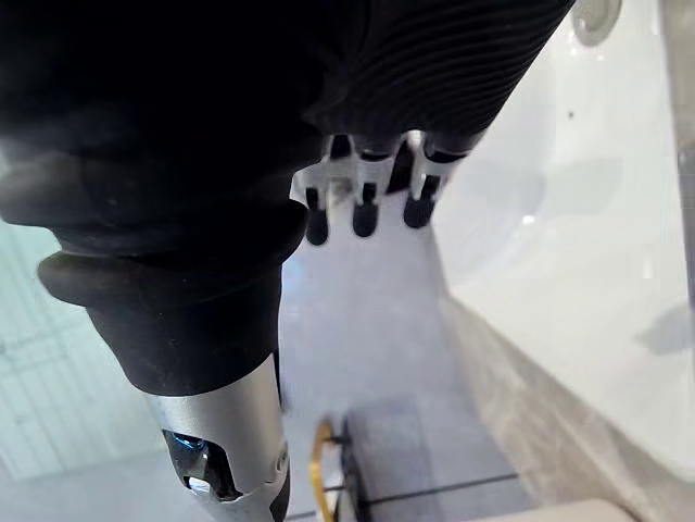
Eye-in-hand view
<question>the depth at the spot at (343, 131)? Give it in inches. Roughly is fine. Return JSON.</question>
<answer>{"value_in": 3}</answer>
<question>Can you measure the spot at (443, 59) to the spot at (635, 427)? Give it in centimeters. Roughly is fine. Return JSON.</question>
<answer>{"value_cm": 18}</answer>
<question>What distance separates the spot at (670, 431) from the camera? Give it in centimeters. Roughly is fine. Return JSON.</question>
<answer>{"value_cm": 13}</answer>
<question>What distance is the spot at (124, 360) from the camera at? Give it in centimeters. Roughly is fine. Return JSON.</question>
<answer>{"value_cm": 6}</answer>
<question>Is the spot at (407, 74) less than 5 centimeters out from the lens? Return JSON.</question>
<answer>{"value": false}</answer>
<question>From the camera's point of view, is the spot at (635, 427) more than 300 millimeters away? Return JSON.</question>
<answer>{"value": false}</answer>
